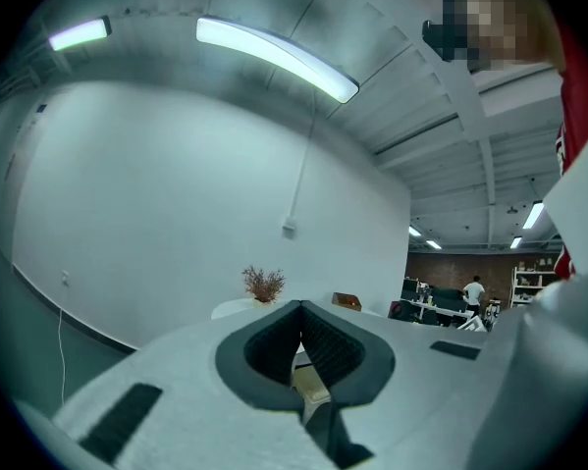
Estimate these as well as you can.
(1) So how far away from us is the table at 231,309 in this picture? Round it. Reply in plain English.
Solution: Approximately 72 centimetres.
(2) What's the length of the vector from the surface at 374,123 to the surface at 335,180? Round it. Reply in plain English.
Solution: 82 centimetres or so.
